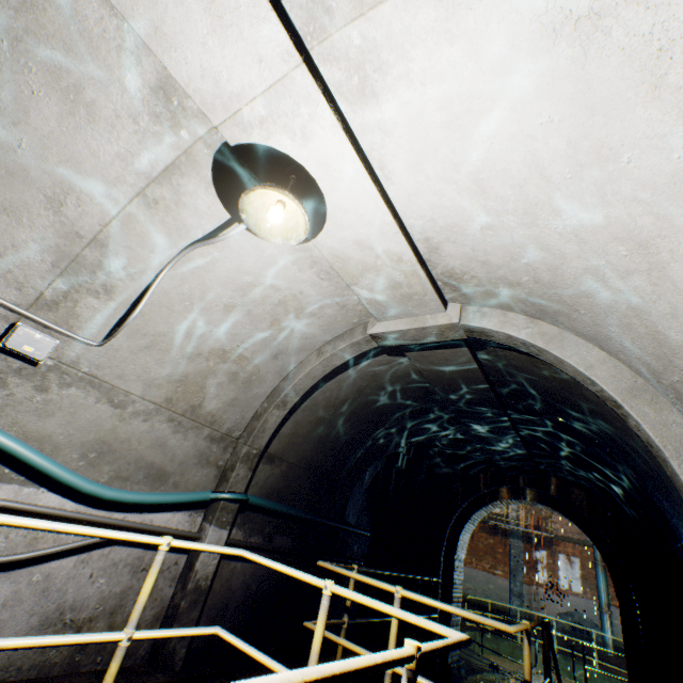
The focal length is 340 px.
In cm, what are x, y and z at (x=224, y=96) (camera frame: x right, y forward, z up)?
(-75, 219, 157)

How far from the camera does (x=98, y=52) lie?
215cm

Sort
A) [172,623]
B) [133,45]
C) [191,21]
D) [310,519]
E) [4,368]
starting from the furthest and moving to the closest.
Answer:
1. [310,519]
2. [172,623]
3. [4,368]
4. [133,45]
5. [191,21]

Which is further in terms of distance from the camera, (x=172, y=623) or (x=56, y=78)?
(x=172, y=623)

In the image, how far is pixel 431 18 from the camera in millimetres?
1533

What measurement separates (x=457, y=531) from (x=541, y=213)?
354 inches

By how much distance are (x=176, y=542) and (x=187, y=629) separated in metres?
0.61

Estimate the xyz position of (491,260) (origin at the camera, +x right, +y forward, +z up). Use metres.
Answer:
(1.20, 2.74, 0.65)

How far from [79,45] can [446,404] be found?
5947 millimetres

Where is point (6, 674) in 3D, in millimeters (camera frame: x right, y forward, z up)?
(-2553, 2605, -2544)

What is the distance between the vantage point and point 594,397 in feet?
11.1

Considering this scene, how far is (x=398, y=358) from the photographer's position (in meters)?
4.84

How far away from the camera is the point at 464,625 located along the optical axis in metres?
15.1

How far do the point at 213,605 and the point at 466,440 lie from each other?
5.44 m

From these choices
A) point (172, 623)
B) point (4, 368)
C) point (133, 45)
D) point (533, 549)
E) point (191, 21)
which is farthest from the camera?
point (533, 549)

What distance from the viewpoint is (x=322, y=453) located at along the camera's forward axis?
552 cm

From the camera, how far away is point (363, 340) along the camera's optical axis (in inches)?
164

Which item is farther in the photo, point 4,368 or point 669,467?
point 4,368

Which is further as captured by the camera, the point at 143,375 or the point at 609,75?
the point at 143,375

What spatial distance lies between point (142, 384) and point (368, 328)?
8.17ft

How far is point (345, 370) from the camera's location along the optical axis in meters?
4.88

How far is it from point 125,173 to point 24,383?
74.4 inches

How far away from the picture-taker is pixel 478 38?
57.9 inches
